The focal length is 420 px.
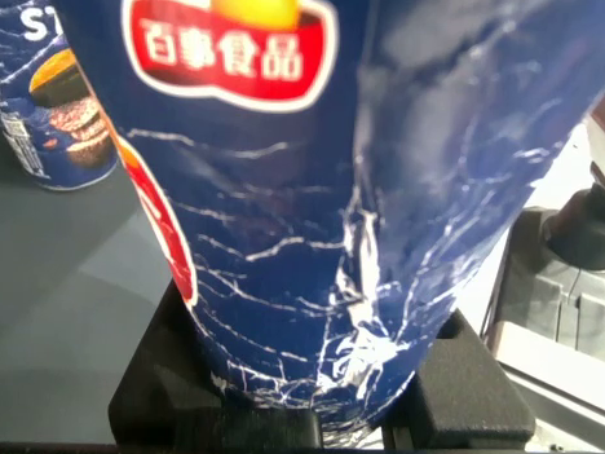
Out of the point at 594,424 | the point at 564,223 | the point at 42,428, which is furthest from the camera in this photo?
the point at 564,223

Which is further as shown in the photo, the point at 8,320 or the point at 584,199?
the point at 584,199

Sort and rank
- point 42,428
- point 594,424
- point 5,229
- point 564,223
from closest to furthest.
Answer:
point 42,428
point 5,229
point 594,424
point 564,223

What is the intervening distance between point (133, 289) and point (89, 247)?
0.143 feet

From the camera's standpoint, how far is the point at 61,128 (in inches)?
9.48

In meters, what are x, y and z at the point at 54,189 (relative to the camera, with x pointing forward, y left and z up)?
(0.279, 0.173, 0.026)

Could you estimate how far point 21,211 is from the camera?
26.6cm

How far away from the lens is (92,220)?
0.280 meters

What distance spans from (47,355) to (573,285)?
0.536m

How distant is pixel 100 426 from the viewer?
0.678 feet

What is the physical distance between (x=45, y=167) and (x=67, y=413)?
154 mm

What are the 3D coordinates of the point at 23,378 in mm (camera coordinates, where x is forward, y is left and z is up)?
(208, 148, -80)

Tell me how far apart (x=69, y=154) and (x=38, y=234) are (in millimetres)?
57

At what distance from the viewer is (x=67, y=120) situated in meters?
0.240

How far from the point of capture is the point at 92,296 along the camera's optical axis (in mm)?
249

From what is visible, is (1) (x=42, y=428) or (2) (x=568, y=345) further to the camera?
(2) (x=568, y=345)

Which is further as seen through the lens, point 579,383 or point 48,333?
point 579,383

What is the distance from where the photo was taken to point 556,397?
42.7 centimetres

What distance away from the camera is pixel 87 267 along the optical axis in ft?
0.852

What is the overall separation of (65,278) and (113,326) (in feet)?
0.151

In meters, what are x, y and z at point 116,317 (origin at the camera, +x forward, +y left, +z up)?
(0.244, 0.112, -0.055)

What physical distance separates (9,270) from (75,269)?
0.038 meters

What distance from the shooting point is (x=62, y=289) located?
246mm
